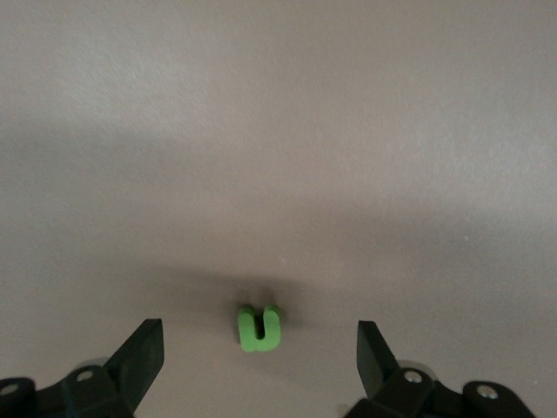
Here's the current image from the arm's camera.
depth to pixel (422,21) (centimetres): 17.0
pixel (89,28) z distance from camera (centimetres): 17.5
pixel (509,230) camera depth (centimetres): 18.5
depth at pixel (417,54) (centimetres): 17.2
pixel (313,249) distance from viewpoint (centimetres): 18.9
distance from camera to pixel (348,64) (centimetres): 17.4
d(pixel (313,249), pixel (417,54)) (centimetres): 11.6
